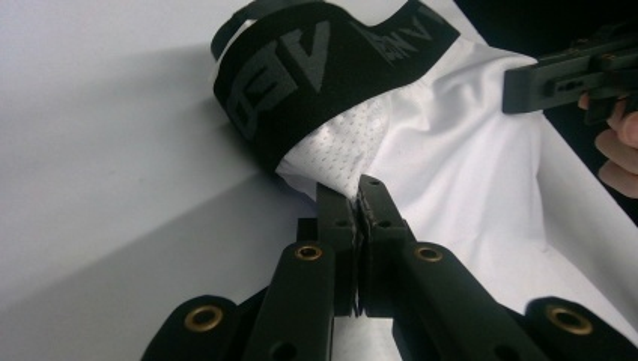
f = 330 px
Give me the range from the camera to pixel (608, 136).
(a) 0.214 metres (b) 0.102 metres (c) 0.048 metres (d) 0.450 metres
(a) 0.214 metres
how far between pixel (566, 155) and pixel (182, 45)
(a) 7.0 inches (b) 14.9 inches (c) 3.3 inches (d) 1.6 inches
(b) 14.9 inches
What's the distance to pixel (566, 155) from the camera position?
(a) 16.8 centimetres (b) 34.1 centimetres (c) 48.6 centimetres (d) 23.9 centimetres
(b) 34.1 centimetres
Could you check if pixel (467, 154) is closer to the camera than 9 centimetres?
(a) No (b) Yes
(a) No
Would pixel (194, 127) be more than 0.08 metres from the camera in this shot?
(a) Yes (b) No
(a) Yes
